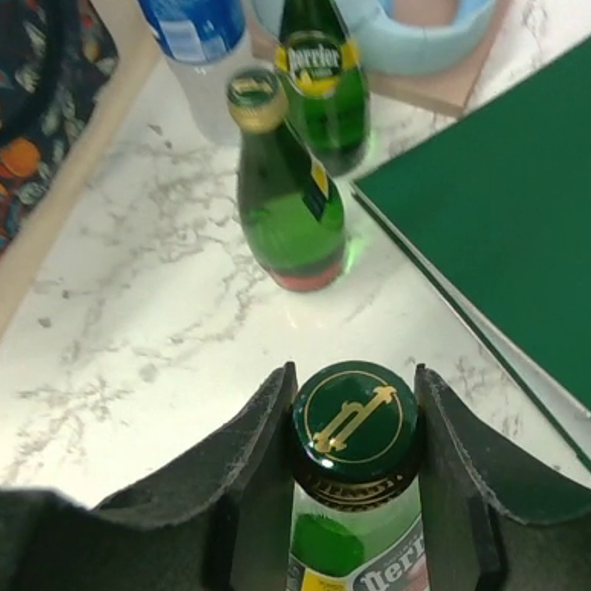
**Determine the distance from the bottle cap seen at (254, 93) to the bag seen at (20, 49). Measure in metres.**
0.214

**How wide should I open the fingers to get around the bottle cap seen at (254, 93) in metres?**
0.027

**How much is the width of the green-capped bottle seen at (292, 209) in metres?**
0.051

